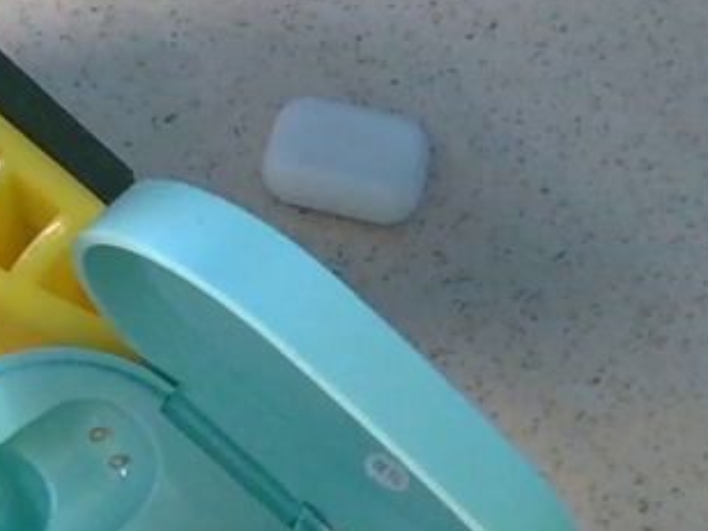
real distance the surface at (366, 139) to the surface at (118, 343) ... 0.238 metres.
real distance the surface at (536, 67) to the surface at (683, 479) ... 0.172 metres.
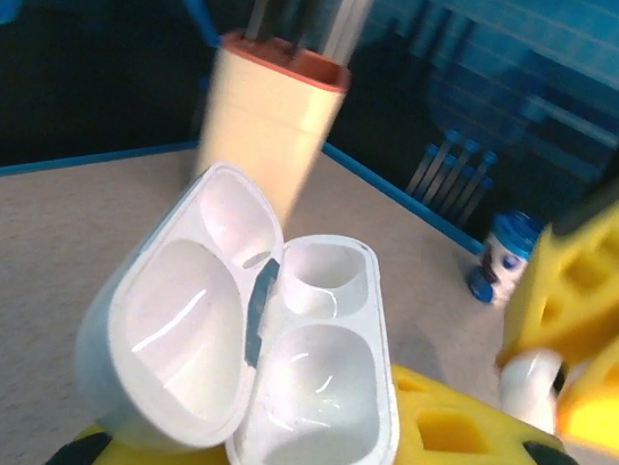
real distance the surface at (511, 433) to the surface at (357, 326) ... 0.026 metres.
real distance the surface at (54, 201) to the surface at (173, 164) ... 0.178 metres.
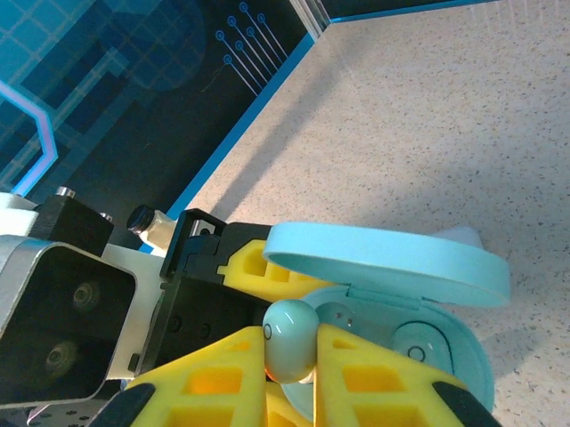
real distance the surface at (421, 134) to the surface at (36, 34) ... 0.547 metres.
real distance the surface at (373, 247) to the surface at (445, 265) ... 0.014 metres.
